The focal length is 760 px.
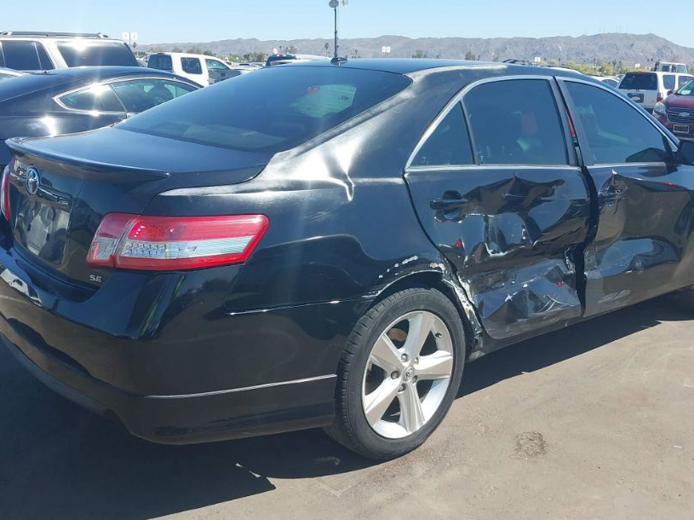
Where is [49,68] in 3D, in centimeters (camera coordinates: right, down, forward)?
(-539, -347, 1369)

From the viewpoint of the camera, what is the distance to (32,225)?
3.20 meters

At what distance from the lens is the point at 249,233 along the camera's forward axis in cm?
273

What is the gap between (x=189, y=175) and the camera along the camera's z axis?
108 inches

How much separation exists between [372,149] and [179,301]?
41.9 inches

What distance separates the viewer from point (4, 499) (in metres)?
2.94

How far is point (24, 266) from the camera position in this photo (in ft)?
10.4

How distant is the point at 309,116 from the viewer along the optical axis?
332 centimetres

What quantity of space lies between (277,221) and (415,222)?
68 cm

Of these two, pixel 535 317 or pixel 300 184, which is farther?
pixel 535 317

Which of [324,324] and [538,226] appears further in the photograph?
[538,226]

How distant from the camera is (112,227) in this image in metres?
2.70

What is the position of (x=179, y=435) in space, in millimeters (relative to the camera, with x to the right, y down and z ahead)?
(-602, 627, 2748)

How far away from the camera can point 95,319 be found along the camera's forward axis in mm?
2696

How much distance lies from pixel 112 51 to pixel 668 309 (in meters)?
11.8

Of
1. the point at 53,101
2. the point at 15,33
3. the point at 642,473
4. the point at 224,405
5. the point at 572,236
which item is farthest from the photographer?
the point at 15,33

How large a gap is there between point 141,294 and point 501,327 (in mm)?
1784

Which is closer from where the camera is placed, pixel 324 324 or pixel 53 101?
pixel 324 324

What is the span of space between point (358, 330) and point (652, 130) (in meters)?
2.87

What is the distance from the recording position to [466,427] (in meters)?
3.66

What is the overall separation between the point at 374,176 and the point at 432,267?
46cm

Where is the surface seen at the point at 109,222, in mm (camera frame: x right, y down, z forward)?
(-851, -133, 2718)

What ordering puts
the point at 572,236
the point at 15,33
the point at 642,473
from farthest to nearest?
the point at 15,33
the point at 572,236
the point at 642,473
